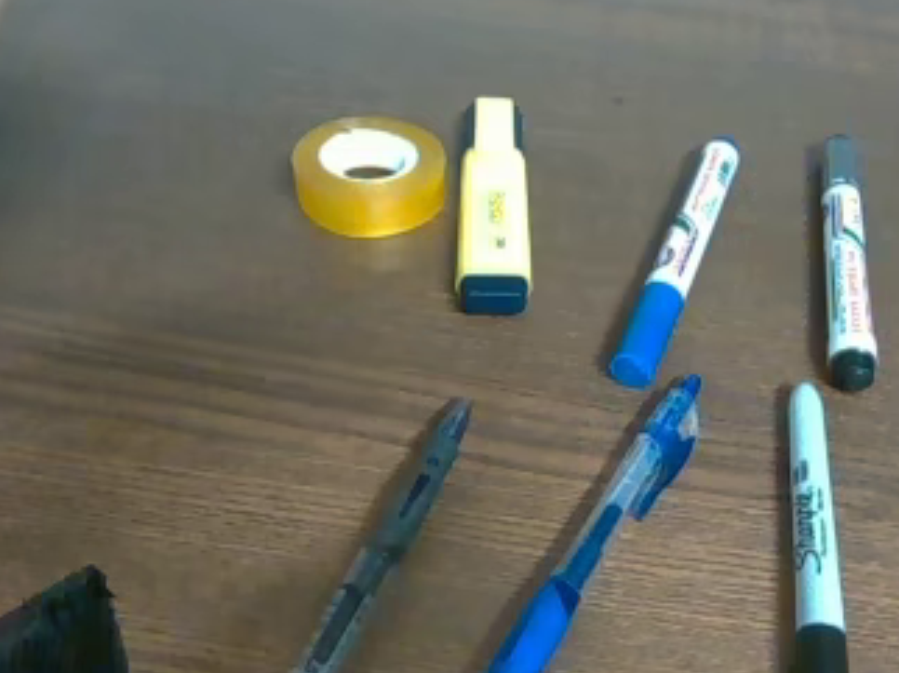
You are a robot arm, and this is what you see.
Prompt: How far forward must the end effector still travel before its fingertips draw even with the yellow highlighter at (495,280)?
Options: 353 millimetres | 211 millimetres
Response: 211 millimetres

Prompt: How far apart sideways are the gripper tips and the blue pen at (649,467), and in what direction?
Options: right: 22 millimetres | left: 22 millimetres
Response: right: 22 millimetres

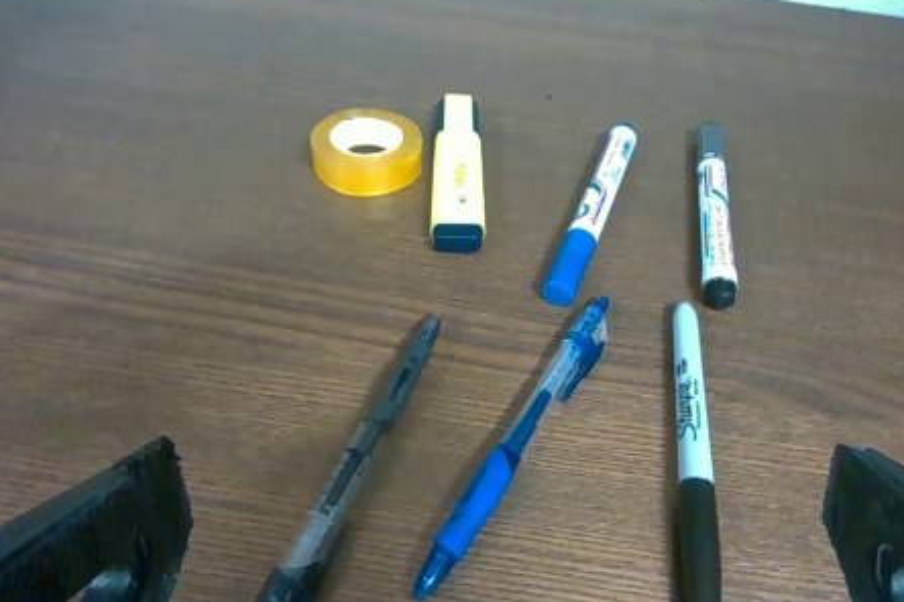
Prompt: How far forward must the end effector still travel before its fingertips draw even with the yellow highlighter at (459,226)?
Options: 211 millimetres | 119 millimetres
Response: 211 millimetres

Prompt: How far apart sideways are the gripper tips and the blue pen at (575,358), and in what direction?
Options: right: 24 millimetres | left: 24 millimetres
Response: right: 24 millimetres

